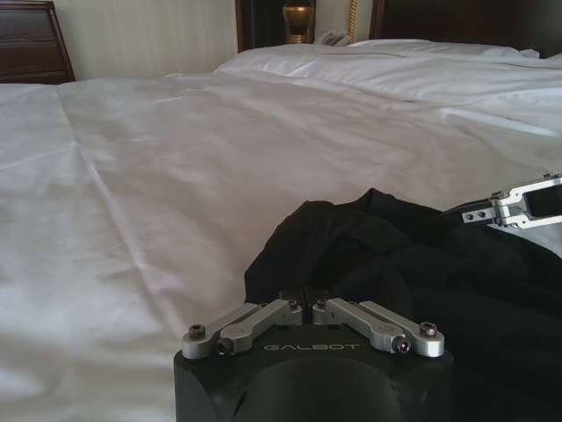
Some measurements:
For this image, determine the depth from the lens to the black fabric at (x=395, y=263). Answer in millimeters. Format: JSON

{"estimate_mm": 260}

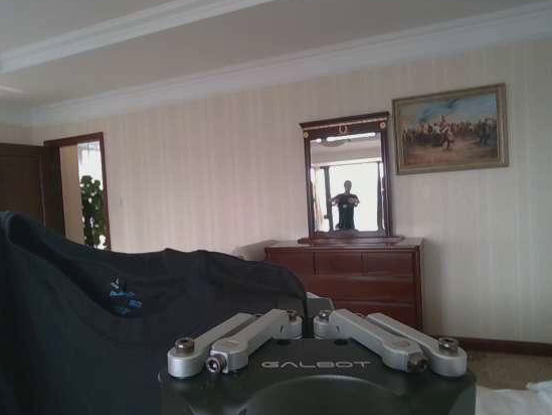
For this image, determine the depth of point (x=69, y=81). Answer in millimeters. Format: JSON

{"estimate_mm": 3779}

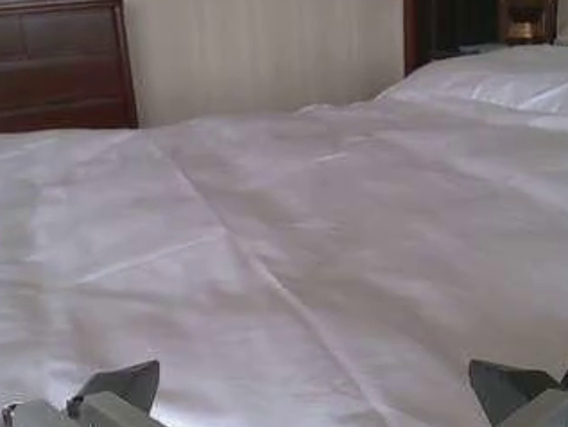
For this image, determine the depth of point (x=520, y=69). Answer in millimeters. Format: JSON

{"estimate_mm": 1552}

